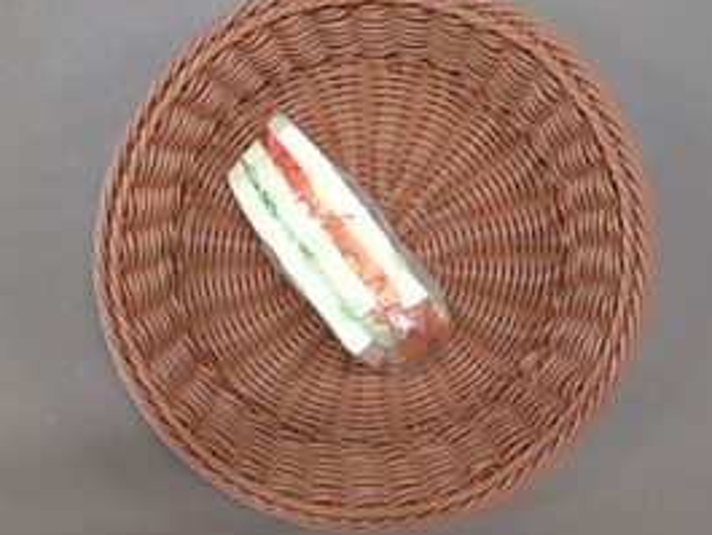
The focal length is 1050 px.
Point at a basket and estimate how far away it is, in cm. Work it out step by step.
Location: (514, 442)
Edge pixels: (95, 248), (648, 248)
Size in the image = 648 - 95 = 553 px
True size ~ 28.9 cm
Distance = focal length * true size / size in the image = 1050 * 28.9 / 553 = 54.9 cm
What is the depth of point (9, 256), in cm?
60.0
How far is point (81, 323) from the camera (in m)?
0.609
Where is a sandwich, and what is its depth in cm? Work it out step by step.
Location: (339, 248)
Edge pixels: (289, 281), (377, 215)
Size in the image = sqrt((377 - 289)**2 + (281 - 215)**2) = 110 px
True size ~ 5.3 cm
Distance = focal length * true size / size in the image = 1050 * 5.3 / 110 = 50.6 cm
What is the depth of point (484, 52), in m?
0.540
